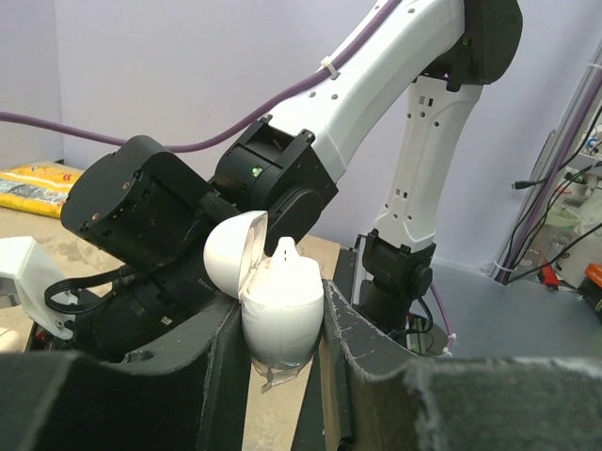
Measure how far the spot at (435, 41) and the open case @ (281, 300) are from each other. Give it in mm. 284 mm
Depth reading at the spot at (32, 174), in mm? 697 mm
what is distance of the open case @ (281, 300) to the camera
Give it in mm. 97 mm
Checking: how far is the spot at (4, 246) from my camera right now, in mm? 220 mm
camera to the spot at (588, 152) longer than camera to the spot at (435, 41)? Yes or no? yes
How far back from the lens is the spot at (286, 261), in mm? 119 mm
